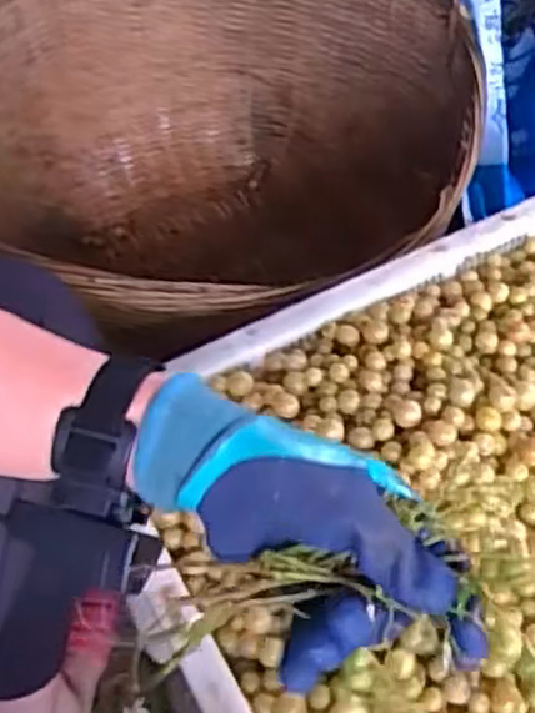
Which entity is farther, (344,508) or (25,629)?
(25,629)

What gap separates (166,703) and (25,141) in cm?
64.5

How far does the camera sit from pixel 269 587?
0.430 meters

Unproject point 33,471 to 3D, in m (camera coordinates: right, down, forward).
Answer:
(-0.107, 0.052, 0.441)

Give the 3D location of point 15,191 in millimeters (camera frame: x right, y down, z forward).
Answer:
(-297, -198, 1108)

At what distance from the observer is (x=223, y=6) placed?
3.709 ft

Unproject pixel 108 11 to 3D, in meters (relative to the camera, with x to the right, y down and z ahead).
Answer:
(-0.190, -0.415, 1.095)

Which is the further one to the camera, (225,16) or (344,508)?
(225,16)

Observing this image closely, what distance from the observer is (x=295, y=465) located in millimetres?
395

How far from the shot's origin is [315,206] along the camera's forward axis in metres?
1.258

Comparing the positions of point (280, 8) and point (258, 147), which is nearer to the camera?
point (280, 8)

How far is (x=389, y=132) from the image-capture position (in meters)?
1.141

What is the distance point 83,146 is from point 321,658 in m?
0.890

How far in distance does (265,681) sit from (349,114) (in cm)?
79.5

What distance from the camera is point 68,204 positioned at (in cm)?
116.2

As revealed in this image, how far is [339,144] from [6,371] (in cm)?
86.0

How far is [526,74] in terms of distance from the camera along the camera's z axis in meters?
1.102

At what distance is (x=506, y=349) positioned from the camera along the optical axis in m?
0.696

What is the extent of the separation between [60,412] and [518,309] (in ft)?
1.390

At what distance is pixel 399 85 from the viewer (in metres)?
1.097

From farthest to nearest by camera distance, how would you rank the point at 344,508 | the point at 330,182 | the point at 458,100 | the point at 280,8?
1. the point at 330,182
2. the point at 280,8
3. the point at 458,100
4. the point at 344,508

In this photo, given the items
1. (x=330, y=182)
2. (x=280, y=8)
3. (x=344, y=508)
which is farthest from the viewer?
(x=330, y=182)

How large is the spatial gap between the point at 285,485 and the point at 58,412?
0.111 meters
